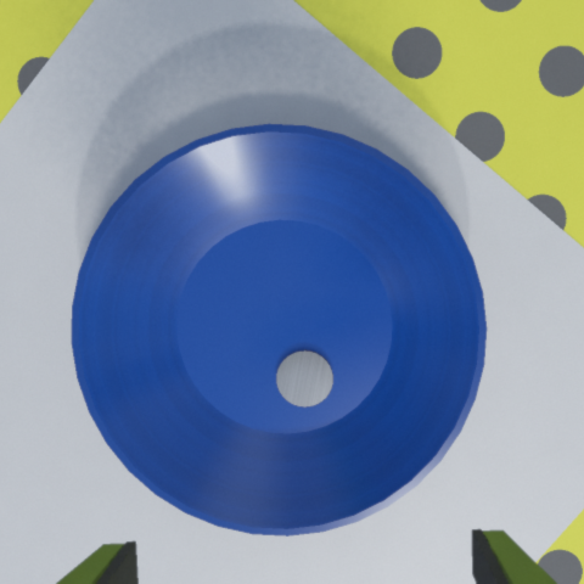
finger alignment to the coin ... 0.01 m left / 0.02 m up.
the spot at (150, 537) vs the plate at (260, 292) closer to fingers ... The plate.
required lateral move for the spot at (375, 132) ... Right.
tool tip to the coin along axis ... 0.12 m.
